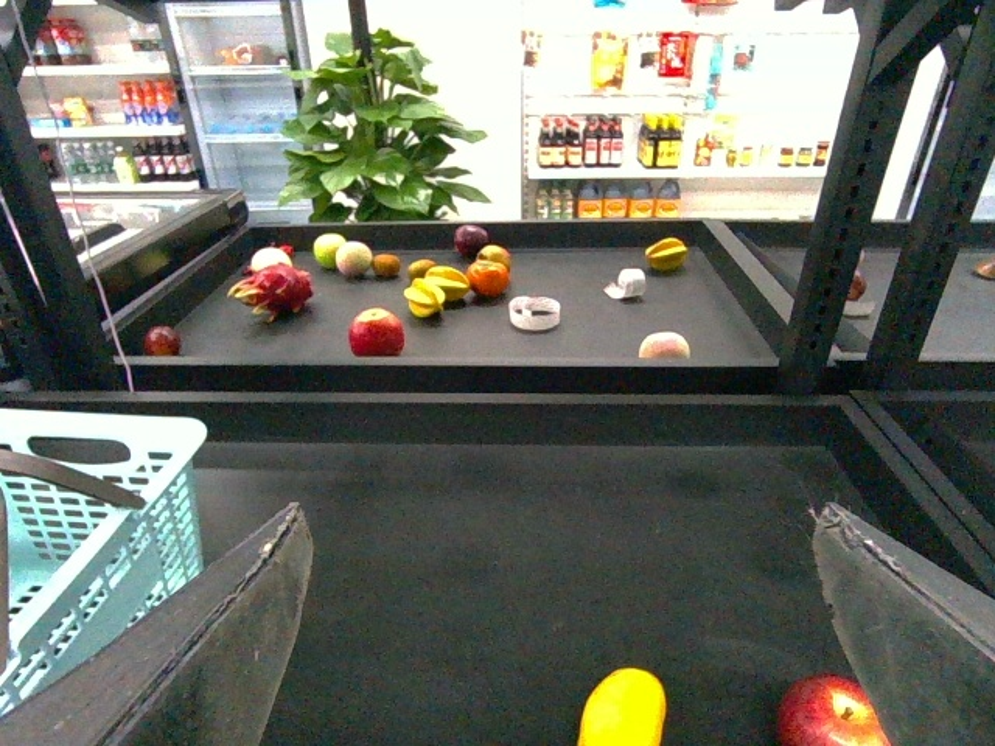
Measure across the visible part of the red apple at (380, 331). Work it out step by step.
True span ~ 9.0 cm
Edges: (349, 331), (403, 331)
Span in pixels = 403 - 349 = 54 px
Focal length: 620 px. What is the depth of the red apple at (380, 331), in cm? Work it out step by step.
Depth = focal length * true span / span in pixels = 620 * 9.0 / 54 = 103.3 cm
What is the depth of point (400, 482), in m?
0.784
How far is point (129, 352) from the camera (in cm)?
103.9
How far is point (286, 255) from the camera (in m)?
1.350
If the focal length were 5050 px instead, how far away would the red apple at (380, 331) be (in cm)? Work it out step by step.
Depth = focal length * true span / span in pixels = 5050 * 9.0 / 54 = 841.7 cm
